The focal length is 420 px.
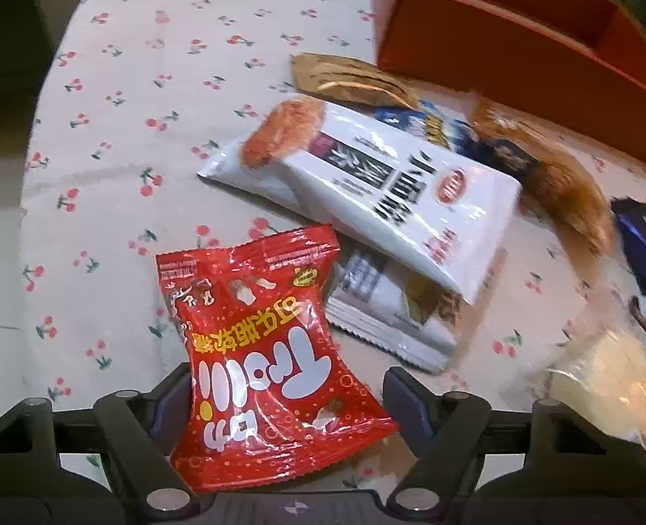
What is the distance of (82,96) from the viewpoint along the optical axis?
21.0 cm

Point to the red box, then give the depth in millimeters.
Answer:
[511, 38], 220 millimeters

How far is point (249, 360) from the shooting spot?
14.2 centimetres

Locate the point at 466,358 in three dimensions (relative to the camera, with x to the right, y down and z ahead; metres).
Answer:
(0.067, 0.044, 0.185)

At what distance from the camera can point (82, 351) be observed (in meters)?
0.156

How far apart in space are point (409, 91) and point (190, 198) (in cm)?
15.1

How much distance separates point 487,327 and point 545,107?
0.607 ft

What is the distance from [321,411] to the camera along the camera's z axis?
0.137 metres

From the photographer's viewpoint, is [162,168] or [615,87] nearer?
[162,168]

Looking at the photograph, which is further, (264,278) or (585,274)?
(585,274)

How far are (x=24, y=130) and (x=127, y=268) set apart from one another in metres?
0.549

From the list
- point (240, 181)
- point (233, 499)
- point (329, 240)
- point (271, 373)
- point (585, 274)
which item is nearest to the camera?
point (233, 499)

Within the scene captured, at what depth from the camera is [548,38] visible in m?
0.213

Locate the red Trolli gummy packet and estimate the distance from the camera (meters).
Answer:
(266, 349), 0.144 meters

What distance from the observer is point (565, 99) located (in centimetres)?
25.5

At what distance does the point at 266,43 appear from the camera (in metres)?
0.254

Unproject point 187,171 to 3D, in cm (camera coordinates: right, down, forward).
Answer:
(-6.7, -4.6, 20.0)

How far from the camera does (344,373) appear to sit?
143 millimetres

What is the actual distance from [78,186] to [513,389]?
240 mm
